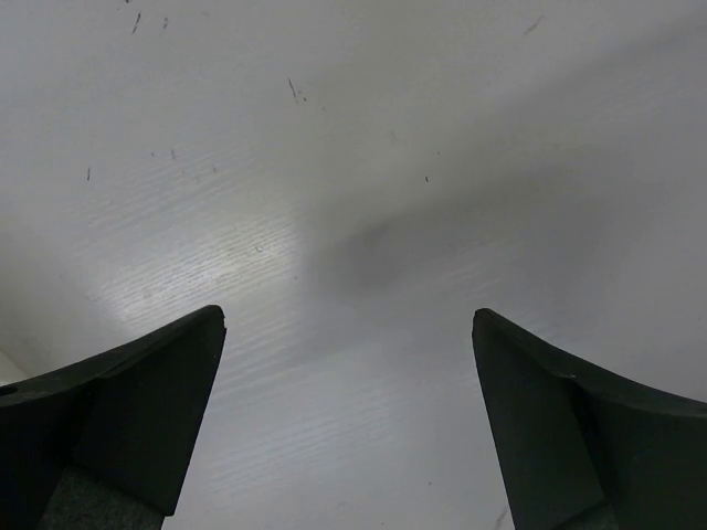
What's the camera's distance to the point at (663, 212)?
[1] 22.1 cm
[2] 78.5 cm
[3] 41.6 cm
[1]
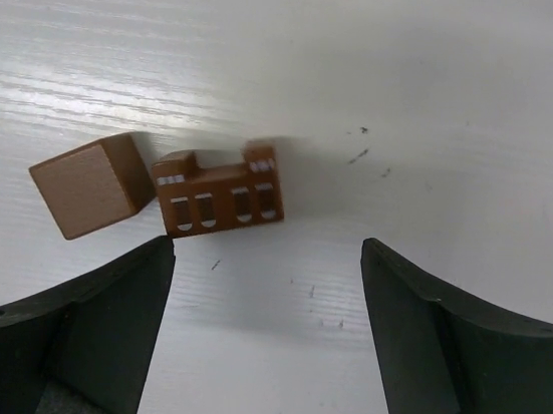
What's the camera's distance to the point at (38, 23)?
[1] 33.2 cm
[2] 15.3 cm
[2]
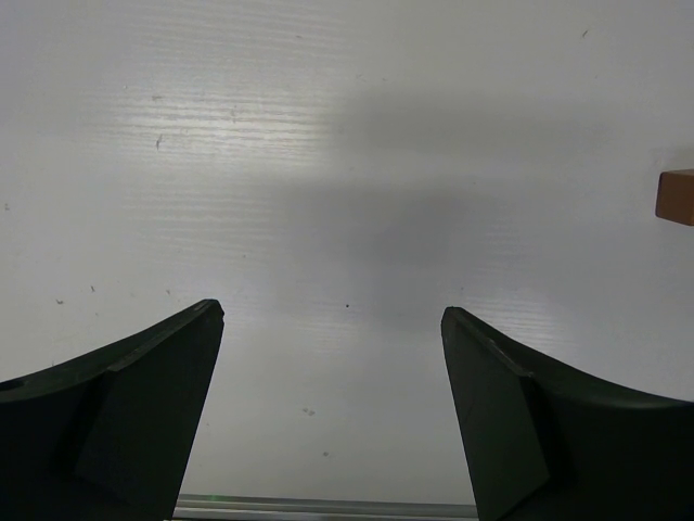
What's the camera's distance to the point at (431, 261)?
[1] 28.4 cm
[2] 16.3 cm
[1]
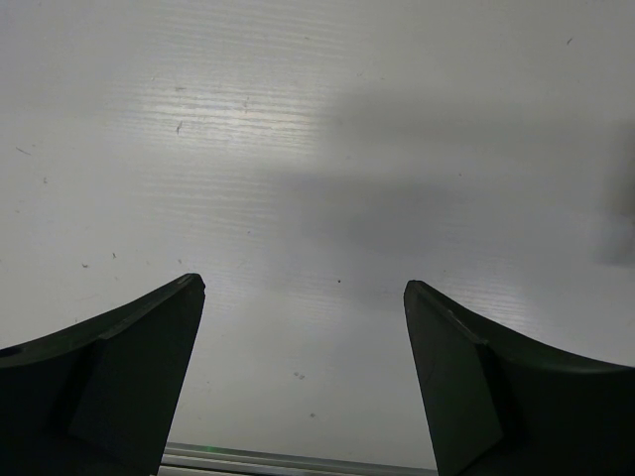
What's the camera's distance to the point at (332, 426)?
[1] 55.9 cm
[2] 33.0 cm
[2]
